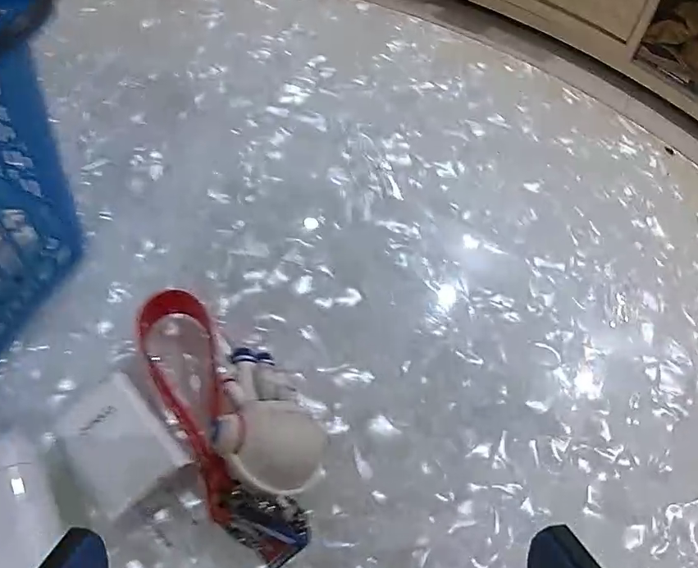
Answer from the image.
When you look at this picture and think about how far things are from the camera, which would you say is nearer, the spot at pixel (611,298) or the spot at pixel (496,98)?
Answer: the spot at pixel (611,298)
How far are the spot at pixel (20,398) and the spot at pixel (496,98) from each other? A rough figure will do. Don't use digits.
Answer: three hundred forty-seven millimetres
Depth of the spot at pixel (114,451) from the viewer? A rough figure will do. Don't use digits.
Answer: one hundred seventy-six millimetres
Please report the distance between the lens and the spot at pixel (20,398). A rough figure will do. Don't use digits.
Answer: one hundred ninety-five millimetres
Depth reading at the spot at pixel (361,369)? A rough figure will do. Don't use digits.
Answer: two hundred thirteen millimetres
